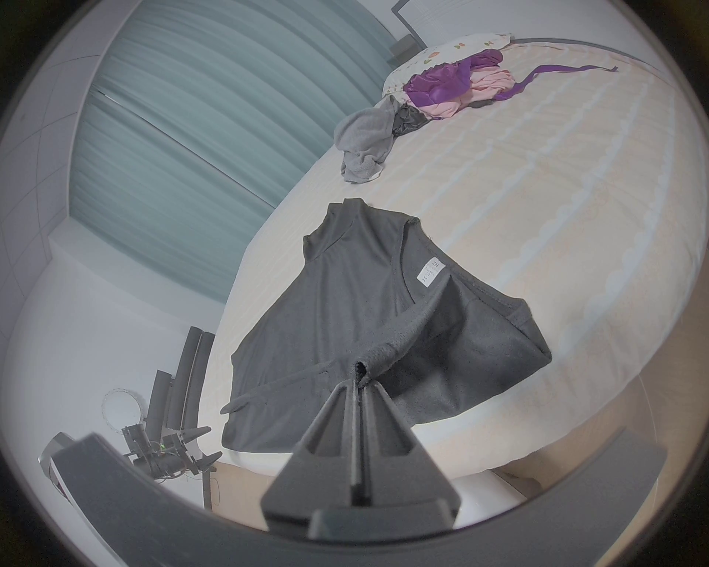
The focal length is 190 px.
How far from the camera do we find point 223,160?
121.4 centimetres

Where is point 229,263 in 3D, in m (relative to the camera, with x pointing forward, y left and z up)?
(1.971, 1.445, 0.225)

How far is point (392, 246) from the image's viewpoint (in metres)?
0.256

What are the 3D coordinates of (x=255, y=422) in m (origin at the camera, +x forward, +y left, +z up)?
(0.286, 0.185, -0.263)

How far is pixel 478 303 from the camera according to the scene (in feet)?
0.470

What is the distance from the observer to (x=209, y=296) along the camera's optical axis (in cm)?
224.4

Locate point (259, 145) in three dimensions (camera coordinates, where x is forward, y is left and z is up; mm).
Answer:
(1218, 748, 1085)

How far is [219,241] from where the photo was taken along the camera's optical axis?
1738mm

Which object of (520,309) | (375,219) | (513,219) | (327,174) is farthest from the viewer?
(327,174)

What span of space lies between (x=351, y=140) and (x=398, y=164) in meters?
0.138

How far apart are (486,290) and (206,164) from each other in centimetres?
197.9

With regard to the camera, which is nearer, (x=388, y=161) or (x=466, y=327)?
(x=466, y=327)

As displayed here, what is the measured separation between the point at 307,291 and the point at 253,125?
1578mm

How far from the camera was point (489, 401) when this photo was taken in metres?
0.112

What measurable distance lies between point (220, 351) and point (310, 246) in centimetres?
66.5

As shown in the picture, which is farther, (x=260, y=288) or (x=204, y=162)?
(x=204, y=162)

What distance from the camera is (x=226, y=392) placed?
1.520 ft

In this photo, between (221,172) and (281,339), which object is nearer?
(281,339)

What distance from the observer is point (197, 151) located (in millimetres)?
1089

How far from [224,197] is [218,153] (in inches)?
15.55

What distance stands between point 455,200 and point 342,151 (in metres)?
0.765

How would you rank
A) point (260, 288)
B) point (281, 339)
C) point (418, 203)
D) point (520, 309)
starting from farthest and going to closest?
point (260, 288), point (281, 339), point (418, 203), point (520, 309)

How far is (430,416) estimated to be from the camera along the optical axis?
0.416ft
